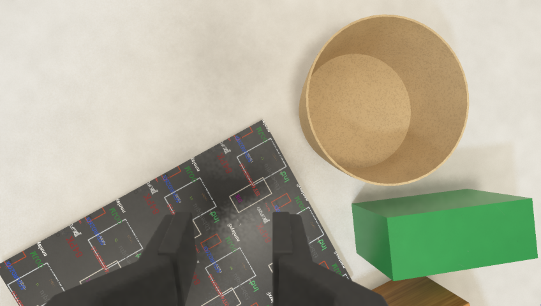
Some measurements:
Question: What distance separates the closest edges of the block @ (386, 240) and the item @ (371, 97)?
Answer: 0.9 in.

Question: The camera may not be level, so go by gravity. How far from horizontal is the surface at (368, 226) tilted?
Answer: 90 degrees.

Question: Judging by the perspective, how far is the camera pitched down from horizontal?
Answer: 83 degrees.

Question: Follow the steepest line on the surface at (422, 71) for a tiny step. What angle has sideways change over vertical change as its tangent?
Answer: 8 degrees.

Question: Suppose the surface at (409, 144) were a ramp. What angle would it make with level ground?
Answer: 81 degrees.

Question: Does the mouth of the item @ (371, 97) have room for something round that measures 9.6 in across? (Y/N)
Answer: N.

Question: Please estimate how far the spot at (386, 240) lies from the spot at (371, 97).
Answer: 5.2 in.

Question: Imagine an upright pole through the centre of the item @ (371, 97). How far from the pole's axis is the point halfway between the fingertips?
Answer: 5.4 in.

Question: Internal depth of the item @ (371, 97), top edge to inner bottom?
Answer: 2.6 in.

